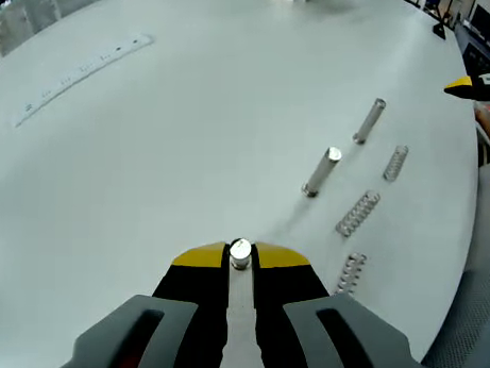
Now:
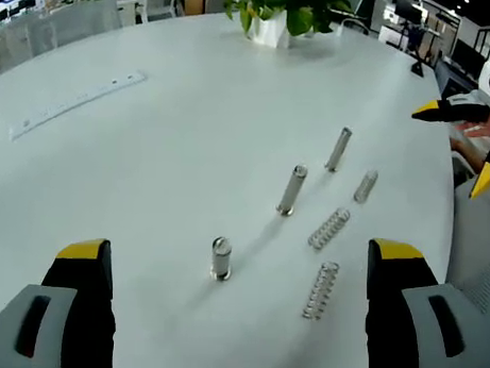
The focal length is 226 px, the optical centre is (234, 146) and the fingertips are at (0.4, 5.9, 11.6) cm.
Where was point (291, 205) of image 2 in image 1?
[319, 187]
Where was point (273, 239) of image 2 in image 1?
[299, 225]
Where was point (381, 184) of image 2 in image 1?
[410, 160]
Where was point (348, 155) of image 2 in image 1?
[378, 127]
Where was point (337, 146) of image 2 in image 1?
[368, 118]
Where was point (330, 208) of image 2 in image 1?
[358, 190]
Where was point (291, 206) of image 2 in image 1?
[319, 188]
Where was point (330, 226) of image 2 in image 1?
[359, 210]
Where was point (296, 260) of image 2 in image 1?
[323, 249]
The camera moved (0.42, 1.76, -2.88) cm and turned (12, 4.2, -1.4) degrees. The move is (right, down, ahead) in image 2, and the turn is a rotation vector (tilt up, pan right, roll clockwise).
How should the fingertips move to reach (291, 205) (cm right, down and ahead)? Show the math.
In image 1: (319, 187)
Lens distortion: small
Without the rotation = (319, 187) rotated by (-12, -4.2, 1.4) degrees = (304, 239)
Shift in y = 239 - 205 = 34 px
Pixels from centre = 239 - 146 = 93 px
Depth = (focal length × move down - pixels from centre × move ahead) / shift = (226 × 1.76 - 93 × (-2.88)) / 34 = (397.76 - (-267.84)) / 34 = 665.6 / 34 = 19.6 cm
Right of the camera ≈ 5.3 cm
Down from the camera ≈ 5.4 cm
From the fingertips = (right, down, depth) - fingertips = (5.3, 5.4, 19.6) - (0.4, 5.9, 11.6) = (4.9, -0.5, 8.0) cm
Between the fingers? no
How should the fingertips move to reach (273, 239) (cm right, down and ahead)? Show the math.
In image 1: (299, 225)
Lens distortion: small
Without the rotation = (299, 225) rotated by (-12, -4.2, 1.4) degrees = (284, 283)
Shift in y = 283 - 239 = 44 px
Pixels from centre = 283 - 146 = 137 px
Depth = (focal length × move down - pixels from centre × move ahead) / shift = (226 × 1.76 - 137 × (-2.88)) / 44 = (397.76 - (-394.56)) / 44 = 792.32 / 44 = 18.0 cm
Right of the camera ≈ 3.4 cm
Down from the camera ≈ 8.0 cm
From the fingertips = (right, down, depth) - fingertips = (3.4, 8.0, 18.0) - (0.4, 5.9, 11.6) = (3.0, 2.1, 6.4) cm
Between the fingers? no
